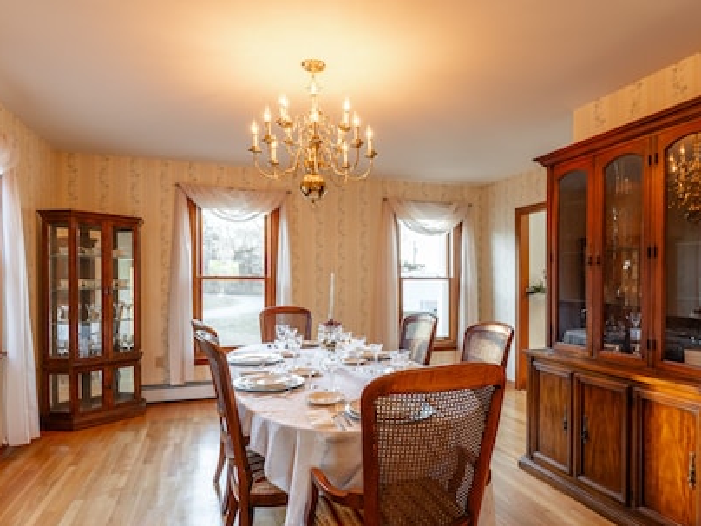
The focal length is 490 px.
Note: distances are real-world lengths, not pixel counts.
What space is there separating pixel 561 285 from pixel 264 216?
338cm

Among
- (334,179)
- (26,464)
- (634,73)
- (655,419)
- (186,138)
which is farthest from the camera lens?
(334,179)

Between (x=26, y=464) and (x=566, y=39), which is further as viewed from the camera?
(x=26, y=464)

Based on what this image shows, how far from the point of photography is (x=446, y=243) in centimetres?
619

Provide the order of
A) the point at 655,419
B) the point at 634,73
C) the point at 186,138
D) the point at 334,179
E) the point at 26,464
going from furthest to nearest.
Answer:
1. the point at 334,179
2. the point at 186,138
3. the point at 26,464
4. the point at 634,73
5. the point at 655,419

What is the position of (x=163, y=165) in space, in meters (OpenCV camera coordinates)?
(-1.88, -0.97, 5.11)

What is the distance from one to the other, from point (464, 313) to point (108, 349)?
12.7 feet

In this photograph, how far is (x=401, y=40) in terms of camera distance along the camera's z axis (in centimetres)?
254

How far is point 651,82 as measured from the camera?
288cm

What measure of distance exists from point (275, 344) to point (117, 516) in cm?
135

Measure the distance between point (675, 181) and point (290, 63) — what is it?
212 cm

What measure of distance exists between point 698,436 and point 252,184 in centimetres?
450

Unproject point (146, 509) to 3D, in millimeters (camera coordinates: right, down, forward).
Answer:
(-1126, 1370, 2696)

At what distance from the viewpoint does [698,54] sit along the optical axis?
2.58 meters

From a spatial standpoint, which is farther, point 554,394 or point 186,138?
point 186,138

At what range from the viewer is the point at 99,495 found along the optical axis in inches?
113

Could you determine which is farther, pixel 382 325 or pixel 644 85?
pixel 382 325

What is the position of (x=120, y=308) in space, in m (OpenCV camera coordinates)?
(-2.15, 0.43, 4.66)

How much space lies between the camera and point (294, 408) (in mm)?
1969

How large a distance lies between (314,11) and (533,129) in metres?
2.33

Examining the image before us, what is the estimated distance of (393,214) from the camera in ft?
18.8

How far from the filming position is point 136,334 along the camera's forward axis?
4713 millimetres

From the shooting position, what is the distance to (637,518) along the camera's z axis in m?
2.37
